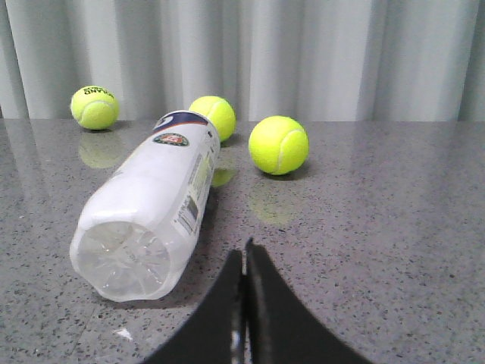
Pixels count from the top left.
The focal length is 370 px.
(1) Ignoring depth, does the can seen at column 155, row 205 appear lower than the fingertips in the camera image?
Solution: no
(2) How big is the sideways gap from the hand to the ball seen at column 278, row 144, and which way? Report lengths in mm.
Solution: right 35mm
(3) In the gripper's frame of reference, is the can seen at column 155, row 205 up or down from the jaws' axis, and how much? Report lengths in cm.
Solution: down 2.4cm
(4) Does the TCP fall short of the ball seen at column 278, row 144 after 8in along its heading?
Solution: yes
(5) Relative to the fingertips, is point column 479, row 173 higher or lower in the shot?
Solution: higher
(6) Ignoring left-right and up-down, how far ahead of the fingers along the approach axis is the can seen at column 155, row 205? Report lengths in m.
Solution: 0.100m
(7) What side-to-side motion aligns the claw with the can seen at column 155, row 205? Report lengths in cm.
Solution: left 5.3cm
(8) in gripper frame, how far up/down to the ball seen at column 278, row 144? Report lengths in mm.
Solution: down 38mm
